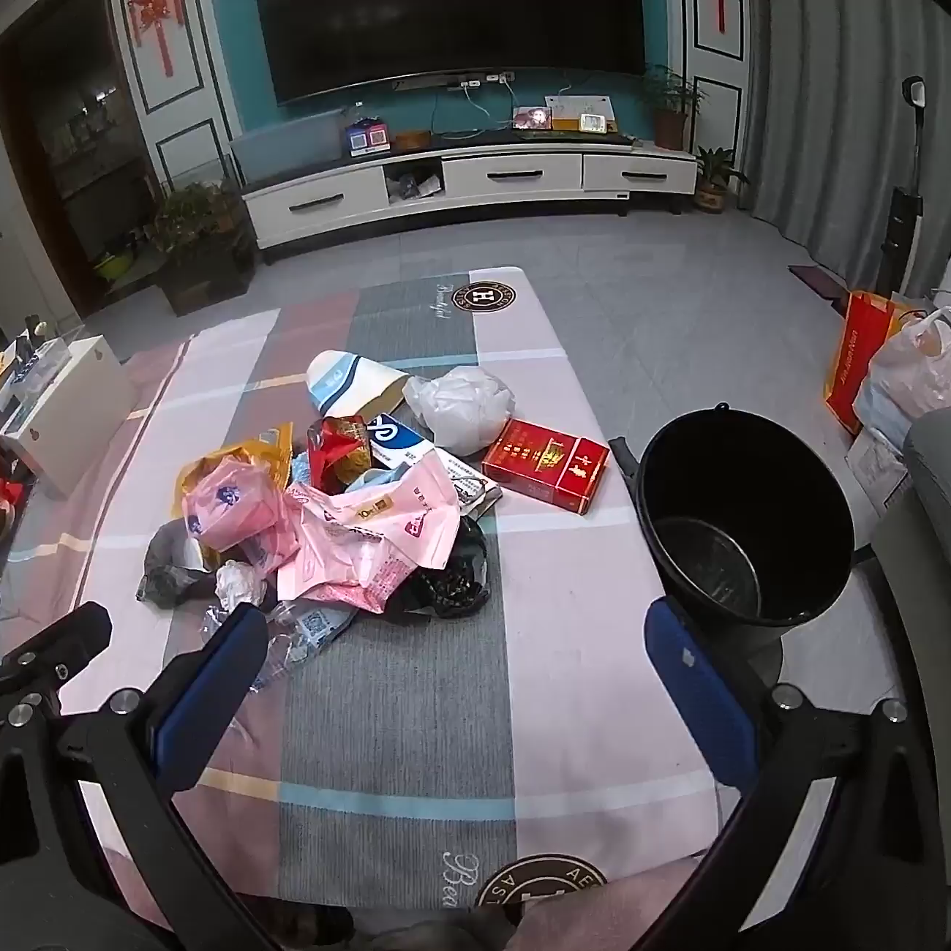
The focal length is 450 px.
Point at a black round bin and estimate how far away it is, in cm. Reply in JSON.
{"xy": [744, 516], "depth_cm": 45.1}
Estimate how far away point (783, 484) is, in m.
0.39
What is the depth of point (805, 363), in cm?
106.0
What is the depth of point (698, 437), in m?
0.40
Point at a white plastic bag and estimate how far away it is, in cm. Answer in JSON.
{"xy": [467, 404], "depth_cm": 35.0}
